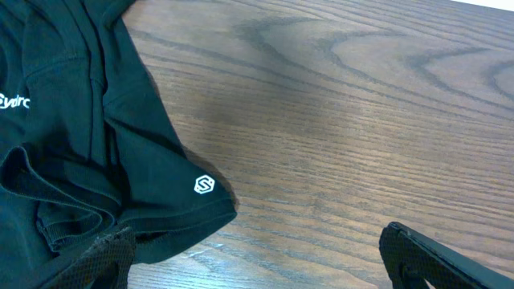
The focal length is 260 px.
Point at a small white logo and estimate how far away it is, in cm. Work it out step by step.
Pixel: (204, 185)
Endpoints: (195, 183), (214, 186)
Size in pixels = √((214 − 195)² + (186 − 183)²) = 19 px
True size ≈ 1.8 cm
Distance = focal length × true size / size in pixels = 260 × 1.8 / 19 = 24.6 cm
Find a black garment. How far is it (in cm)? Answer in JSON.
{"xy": [99, 173], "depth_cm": 22.0}
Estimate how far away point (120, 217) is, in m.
0.22
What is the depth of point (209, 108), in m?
0.27
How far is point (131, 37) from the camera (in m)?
0.28
